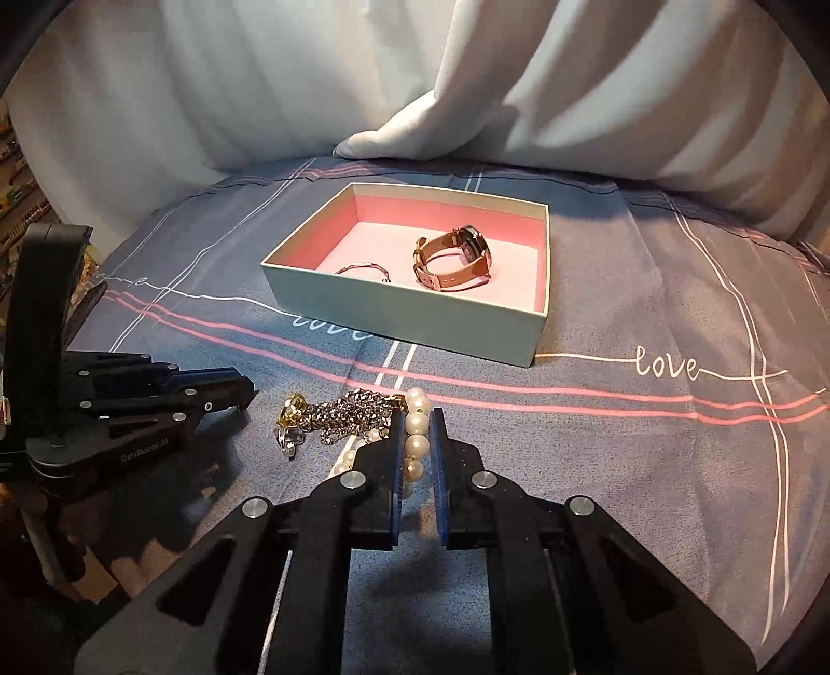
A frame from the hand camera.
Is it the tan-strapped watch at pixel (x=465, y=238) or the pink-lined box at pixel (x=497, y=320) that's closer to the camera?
Closer: the pink-lined box
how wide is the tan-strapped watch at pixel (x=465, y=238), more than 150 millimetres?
no
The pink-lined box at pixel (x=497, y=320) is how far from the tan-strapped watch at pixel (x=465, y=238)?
It's about 4.2 inches.
